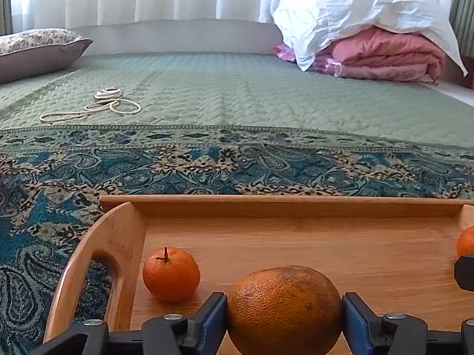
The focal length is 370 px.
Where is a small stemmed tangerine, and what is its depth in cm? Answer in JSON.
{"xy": [171, 273], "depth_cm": 20.5}
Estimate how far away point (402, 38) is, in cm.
119.6
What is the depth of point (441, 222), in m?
0.348
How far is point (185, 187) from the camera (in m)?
0.363
